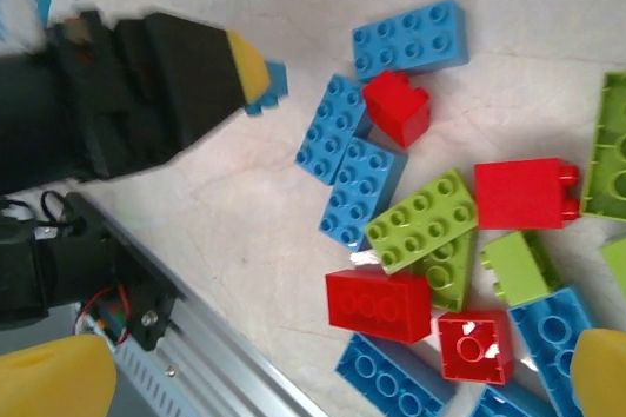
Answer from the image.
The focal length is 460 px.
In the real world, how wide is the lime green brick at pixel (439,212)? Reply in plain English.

Approximately 1.2 inches.

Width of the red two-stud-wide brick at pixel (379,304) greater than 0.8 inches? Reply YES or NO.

YES.

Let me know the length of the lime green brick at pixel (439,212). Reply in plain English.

Best guess, 2.4 inches.

